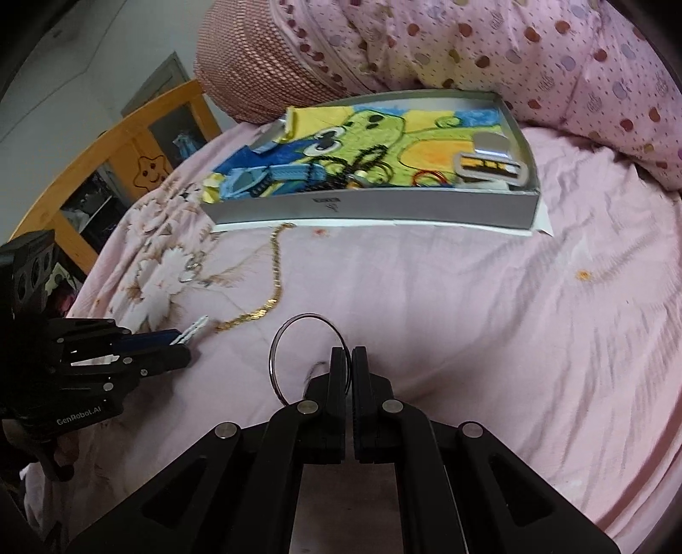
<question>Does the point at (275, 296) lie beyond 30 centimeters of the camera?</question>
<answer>no</answer>
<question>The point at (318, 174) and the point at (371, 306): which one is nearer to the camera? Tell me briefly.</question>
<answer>Pretty sure it's the point at (371, 306).</answer>
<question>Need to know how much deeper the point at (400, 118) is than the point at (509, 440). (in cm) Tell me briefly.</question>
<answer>Roughly 21.9 centimeters farther from the camera.</answer>
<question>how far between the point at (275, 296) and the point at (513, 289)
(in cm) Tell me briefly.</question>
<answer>16.2 centimeters</answer>
